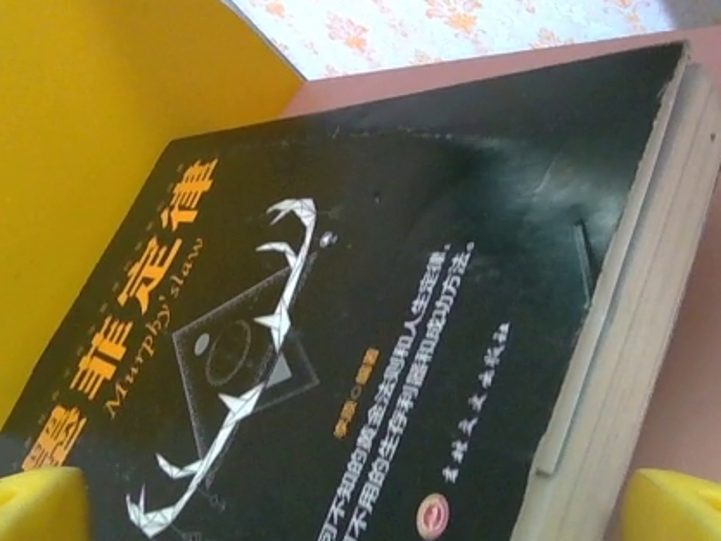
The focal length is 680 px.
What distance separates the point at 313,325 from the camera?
0.482 ft

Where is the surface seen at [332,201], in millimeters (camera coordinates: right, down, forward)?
(-7, -17, 164)

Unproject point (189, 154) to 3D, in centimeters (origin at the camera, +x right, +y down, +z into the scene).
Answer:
(-6.5, -4.4, 25.4)

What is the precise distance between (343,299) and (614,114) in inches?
2.53

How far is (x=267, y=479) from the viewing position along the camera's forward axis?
13.2cm

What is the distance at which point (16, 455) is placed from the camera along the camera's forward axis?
0.719 feet

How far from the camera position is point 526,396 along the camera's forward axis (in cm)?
10.2

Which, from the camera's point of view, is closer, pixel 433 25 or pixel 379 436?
pixel 379 436

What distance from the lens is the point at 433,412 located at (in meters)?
0.113

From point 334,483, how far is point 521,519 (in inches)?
1.47

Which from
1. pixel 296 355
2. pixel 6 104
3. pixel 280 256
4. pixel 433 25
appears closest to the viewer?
pixel 296 355

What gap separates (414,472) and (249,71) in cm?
23.3

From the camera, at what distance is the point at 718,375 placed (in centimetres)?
12.1

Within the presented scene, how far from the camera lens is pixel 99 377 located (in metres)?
0.205

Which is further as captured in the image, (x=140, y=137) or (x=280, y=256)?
(x=140, y=137)

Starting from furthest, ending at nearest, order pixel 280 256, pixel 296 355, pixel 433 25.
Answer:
1. pixel 433 25
2. pixel 280 256
3. pixel 296 355

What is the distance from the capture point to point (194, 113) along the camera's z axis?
287 millimetres

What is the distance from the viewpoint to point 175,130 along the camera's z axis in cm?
28.4

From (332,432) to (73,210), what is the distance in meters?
0.183

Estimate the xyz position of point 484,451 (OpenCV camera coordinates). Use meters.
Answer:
(0.019, 0.027, 0.102)

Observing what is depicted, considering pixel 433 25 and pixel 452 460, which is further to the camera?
pixel 433 25

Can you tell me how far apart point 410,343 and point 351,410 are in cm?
1.7

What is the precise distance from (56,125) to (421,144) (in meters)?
0.168
